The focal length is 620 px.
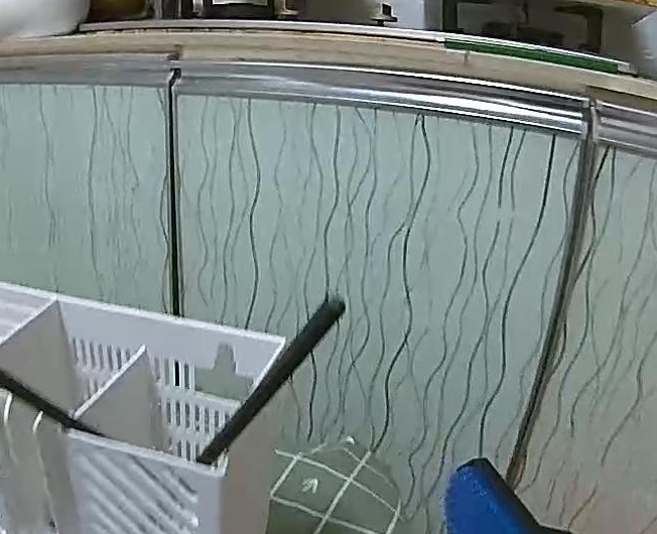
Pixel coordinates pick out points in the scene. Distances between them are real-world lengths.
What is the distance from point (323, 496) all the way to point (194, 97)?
0.446 metres

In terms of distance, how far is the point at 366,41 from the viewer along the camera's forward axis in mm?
579

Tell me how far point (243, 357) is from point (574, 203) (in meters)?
0.366

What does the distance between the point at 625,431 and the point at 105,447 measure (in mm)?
526

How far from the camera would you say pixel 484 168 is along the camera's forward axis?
573 millimetres

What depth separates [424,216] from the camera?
2.006ft

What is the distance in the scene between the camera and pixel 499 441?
65.1 centimetres

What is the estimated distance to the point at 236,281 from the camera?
725 mm

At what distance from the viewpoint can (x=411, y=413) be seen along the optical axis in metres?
0.687

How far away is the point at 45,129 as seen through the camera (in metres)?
0.762

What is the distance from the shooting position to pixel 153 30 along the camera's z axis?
0.699 m

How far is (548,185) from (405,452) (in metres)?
0.348

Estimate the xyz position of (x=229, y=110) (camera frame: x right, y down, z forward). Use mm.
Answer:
(-104, -171, 656)

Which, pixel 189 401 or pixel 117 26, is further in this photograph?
pixel 117 26

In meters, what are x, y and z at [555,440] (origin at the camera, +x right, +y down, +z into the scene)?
(0.248, 0.176, 0.611)

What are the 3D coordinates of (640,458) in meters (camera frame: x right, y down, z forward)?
(0.339, 0.190, 0.574)

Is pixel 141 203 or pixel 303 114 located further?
pixel 141 203

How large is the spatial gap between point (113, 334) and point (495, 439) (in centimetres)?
46.8

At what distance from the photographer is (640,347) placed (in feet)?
1.792

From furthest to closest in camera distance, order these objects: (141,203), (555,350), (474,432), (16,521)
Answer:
(141,203) > (474,432) > (555,350) > (16,521)

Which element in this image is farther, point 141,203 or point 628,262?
point 141,203

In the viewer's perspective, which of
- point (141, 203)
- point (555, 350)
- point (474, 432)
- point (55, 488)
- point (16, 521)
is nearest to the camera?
point (55, 488)

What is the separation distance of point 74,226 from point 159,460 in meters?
0.628
